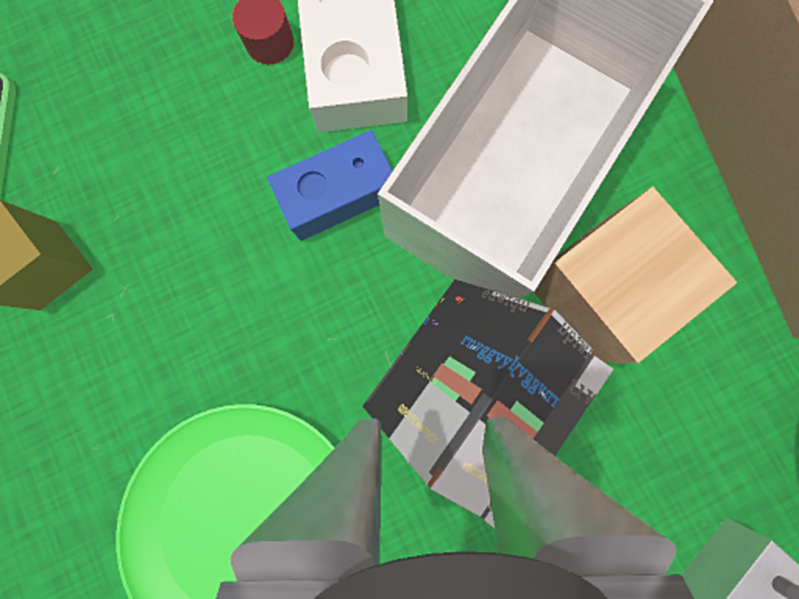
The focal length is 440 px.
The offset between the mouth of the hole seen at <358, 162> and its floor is 0.006 m.
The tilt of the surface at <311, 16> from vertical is 90°.
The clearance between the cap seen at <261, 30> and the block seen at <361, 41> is 0.009 m.
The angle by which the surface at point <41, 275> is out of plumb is 0°.
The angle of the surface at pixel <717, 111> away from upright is 0°.
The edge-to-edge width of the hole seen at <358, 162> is 0.007 m.
